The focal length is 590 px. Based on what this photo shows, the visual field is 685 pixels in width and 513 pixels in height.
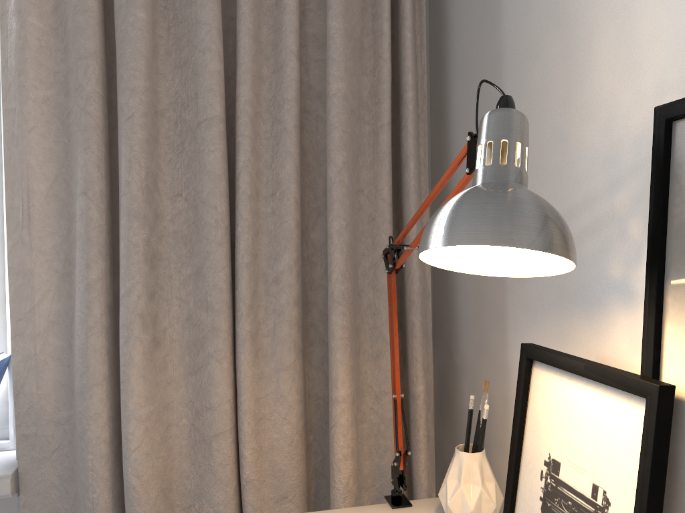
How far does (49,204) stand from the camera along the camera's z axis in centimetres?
114

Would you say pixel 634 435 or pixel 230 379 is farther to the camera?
pixel 230 379

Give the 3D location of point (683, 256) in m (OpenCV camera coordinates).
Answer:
(0.34, 0.00, 0.59)

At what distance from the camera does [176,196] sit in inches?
46.2

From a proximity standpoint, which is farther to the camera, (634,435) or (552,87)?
(552,87)

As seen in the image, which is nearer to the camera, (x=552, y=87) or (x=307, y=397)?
(x=552, y=87)

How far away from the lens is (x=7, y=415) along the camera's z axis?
50.9 inches

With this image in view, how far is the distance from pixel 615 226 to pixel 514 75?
1.21 ft

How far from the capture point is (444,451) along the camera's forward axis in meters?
1.35

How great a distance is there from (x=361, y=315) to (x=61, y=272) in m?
0.60

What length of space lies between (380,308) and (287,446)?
334mm

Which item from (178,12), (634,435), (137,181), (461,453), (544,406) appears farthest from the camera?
(178,12)

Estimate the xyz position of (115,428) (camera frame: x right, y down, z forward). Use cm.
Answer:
(-43, 33, 113)

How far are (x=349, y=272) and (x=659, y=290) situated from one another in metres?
0.65

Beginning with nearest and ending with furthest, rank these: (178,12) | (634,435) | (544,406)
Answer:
1. (634,435)
2. (544,406)
3. (178,12)

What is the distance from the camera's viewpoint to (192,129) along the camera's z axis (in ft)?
3.81

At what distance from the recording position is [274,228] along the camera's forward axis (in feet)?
3.95

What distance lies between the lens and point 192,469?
45.7 inches

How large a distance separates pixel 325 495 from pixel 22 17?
1.12m

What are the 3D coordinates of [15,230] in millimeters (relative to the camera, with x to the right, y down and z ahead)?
(-619, -46, 1124)

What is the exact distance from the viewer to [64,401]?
1.15 meters

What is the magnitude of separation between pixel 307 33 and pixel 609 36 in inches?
26.8

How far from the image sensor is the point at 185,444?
3.82 feet
